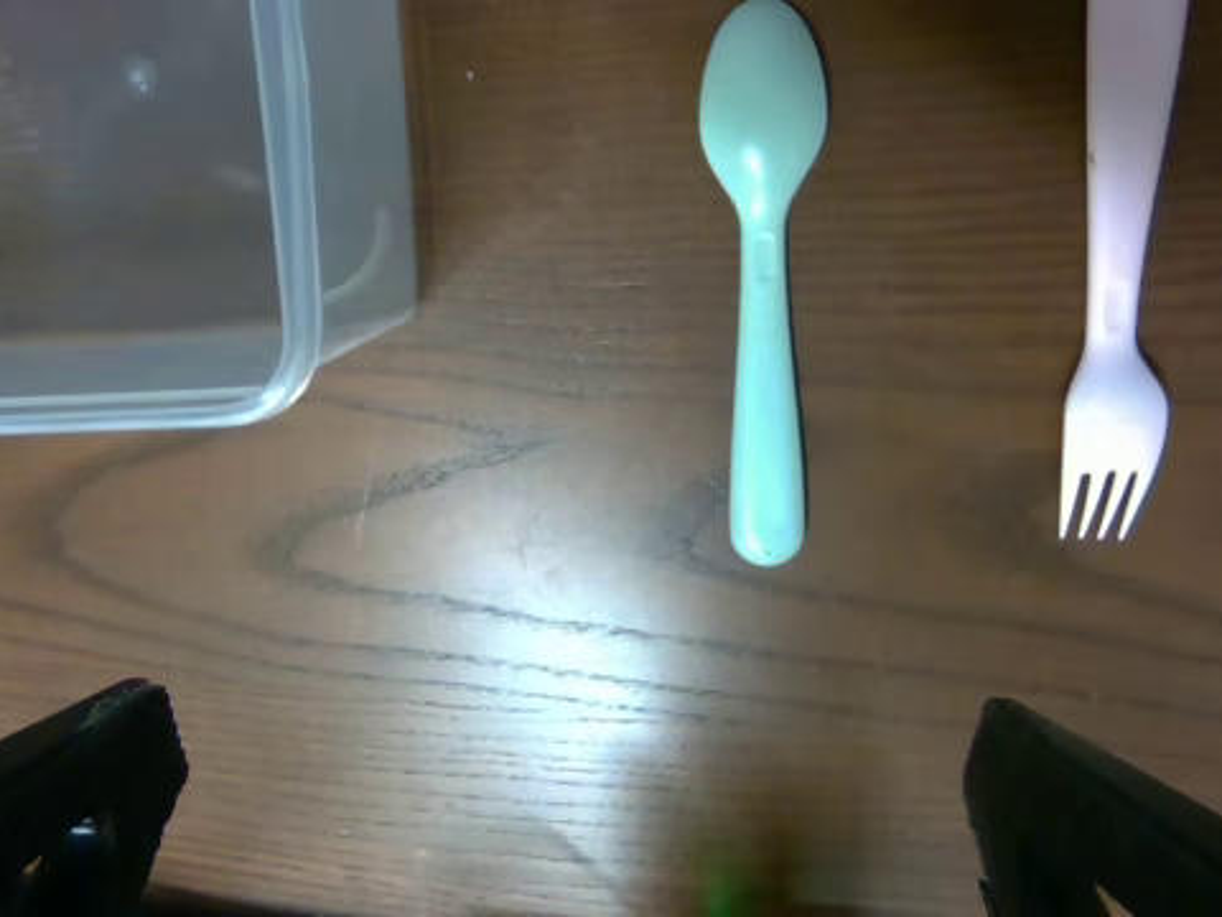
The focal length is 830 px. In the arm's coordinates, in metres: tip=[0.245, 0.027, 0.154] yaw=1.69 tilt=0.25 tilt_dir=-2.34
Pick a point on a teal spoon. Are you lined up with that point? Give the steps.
Teal spoon: pixel (762, 113)
Spot straight below the gripper: (650, 444)
Error right in the picture ≈ 0.027 m
Error up in the picture ≈ 0.093 m
Picture right, in the arm's axes = (cos(yaw), sin(yaw)) = (cos(1.69), sin(1.69)) = (-0.119, 0.993)
Picture up, in the arm's axes = (-sin(yaw), cos(yaw)) = (-0.993, -0.119)
Move = error right * picture right + error up * picture up = 0.027 * (-0.119, 0.993) + 0.093 * (-0.993, -0.119) = (-0.096, 0.016) m
Goal = tip + move = (0.245, 0.027) + (-0.096, 0.016) = (0.149, 0.043) m
Length of the move = sqrt((-0.096)^2 + 0.016^2) = 0.097 m
Lined up (within 0.02 m)? 0.097 >= 0.02, so no
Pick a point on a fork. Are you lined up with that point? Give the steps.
Fork: pixel (1113, 444)
Spot straight below the gripper: (650, 444)
Error right in the picture ≈ 0.127 m
Error up in the picture ≈ 0.007 m
Picture right, in the arm's axes = (cos(yaw), sin(yaw)) = (cos(1.69), sin(1.69)) = (-0.119, 0.993)
Picture up, in the arm's axes = (-sin(yaw), cos(yaw)) = (-0.993, -0.119)
Move = error right * picture right + error up * picture up = 0.127 * (-0.119, 0.993) + 0.007 * (-0.993, -0.119) = (-0.022, 0.125) m
Goal = tip + move = (0.245, 0.027) + (-0.022, 0.125) = (0.223, 0.152) m
Length of the move = sqrt((-0.022)^2 + 0.125^2) = 0.127 m
Lined up (within 0.02 m)? 0.127 >= 0.02, so no
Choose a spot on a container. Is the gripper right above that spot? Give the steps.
Container: pixel (85, 212)
Spot straight below the gripper: (650, 444)
Error right in the picture ≈ -0.188 m
Error up in the picture ≈ 0.070 m
Picture right, in the arm's axes = (cos(yaw), sin(yaw)) = (cos(1.69), sin(1.69)) = (-0.119, 0.993)
Picture up, in the arm's axes = (-sin(yaw), cos(yaw)) = (-0.993, -0.119)
Move = error right * picture right + error up * picture up = -0.188 * (-0.119, 0.993) + 0.070 * (-0.993, -0.119) = (-0.047, -0.195) m
Goal = tip + move = (0.245, 0.027) + (-0.047, -0.195) = (0.198, -0.168) m
Length of the move = sqrt((-0.047)^2 + (-0.195)^2) = 0.201 m
Lined up (within 0.02 m)? 0.201 >= 0.02, so no
